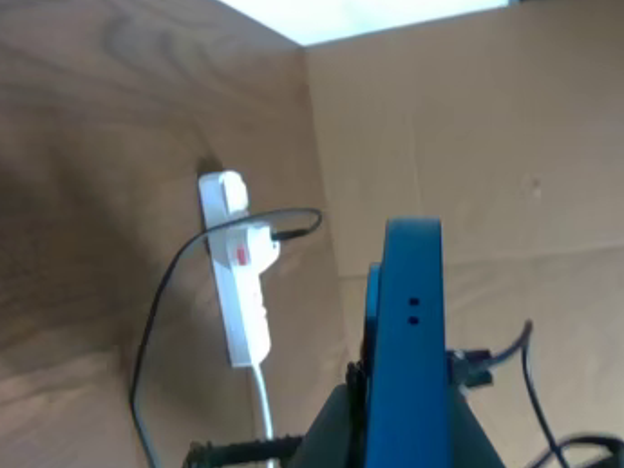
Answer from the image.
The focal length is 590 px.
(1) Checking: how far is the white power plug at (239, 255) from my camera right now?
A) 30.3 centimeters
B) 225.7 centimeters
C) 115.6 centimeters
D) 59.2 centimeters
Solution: D)
